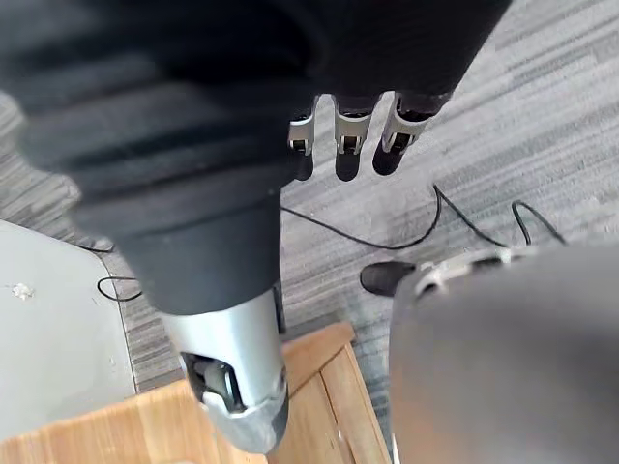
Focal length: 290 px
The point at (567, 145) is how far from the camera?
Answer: 52.8 centimeters
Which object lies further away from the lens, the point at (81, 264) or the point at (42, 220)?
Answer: The point at (42, 220)
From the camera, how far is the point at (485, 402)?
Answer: 10.0 centimeters
